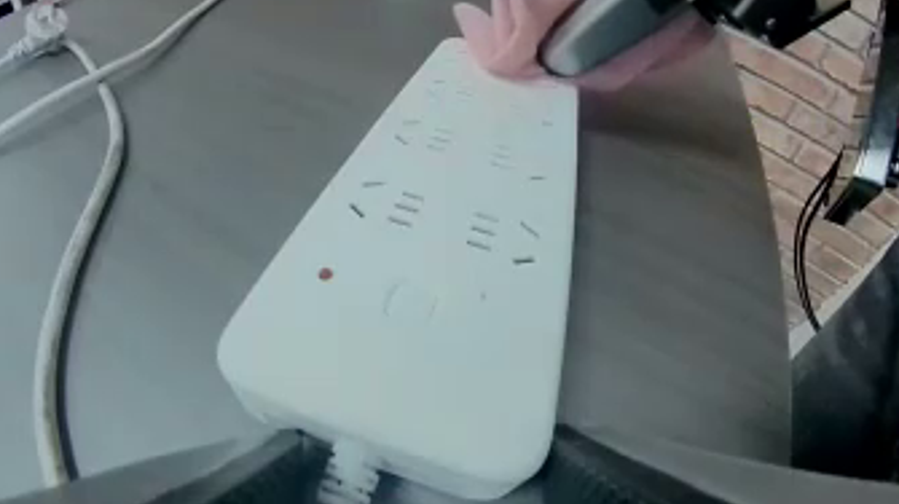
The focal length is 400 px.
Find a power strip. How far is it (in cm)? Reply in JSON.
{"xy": [428, 258], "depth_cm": 11.7}
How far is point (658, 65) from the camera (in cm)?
20.7
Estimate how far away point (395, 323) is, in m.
0.082
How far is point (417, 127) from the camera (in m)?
0.165
